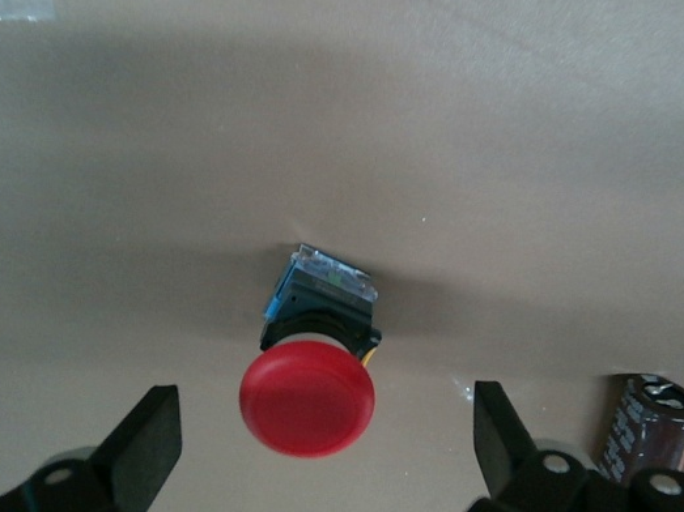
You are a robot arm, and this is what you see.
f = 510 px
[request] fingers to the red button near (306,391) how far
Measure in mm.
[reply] roughly 27 mm
